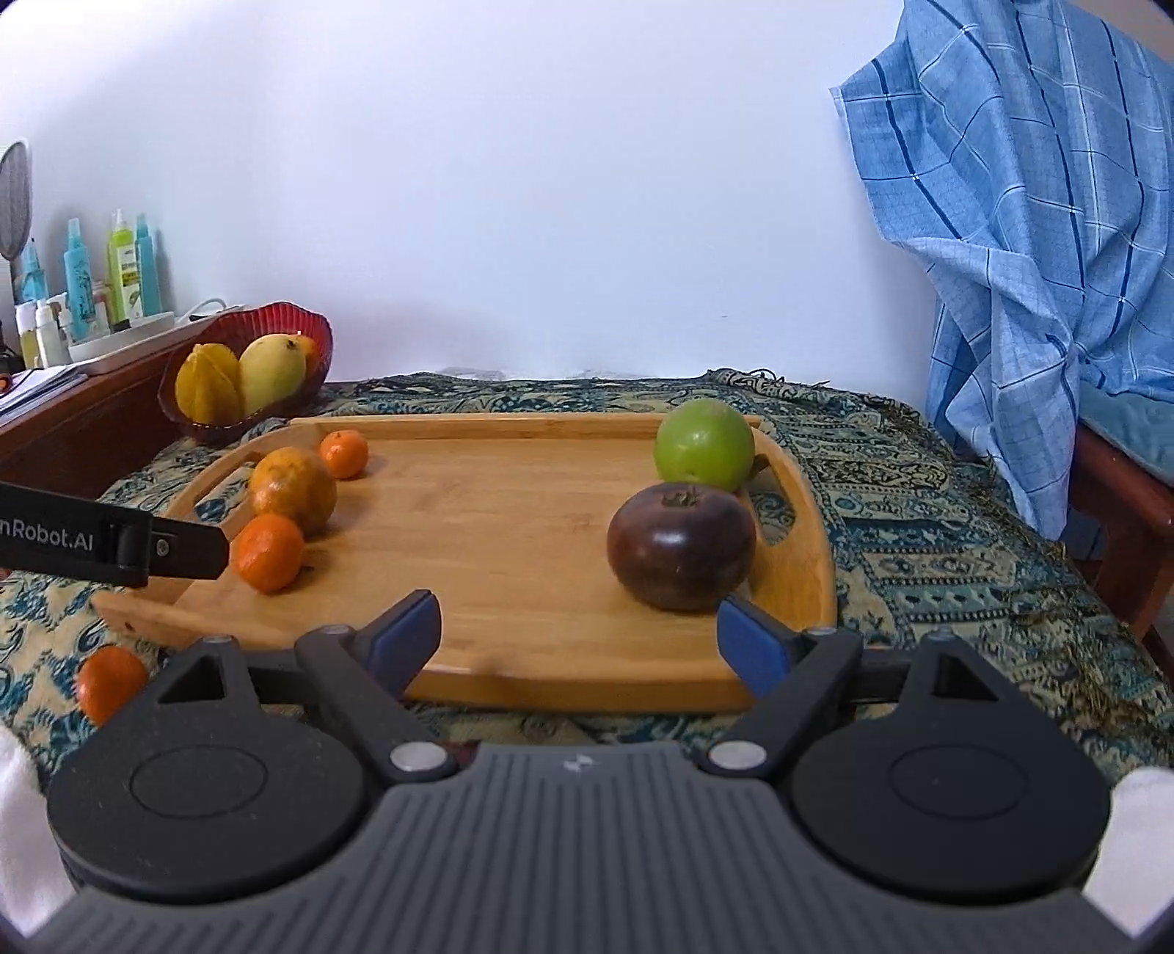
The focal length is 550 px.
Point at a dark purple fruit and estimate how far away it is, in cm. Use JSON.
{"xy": [679, 541], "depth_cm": 21.5}
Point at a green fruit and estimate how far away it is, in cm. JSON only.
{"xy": [703, 439], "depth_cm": 29.1}
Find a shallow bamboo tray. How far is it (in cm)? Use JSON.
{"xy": [486, 511], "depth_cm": 31.3}
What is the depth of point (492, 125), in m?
0.583
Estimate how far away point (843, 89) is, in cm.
48.0
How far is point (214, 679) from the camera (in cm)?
7.2
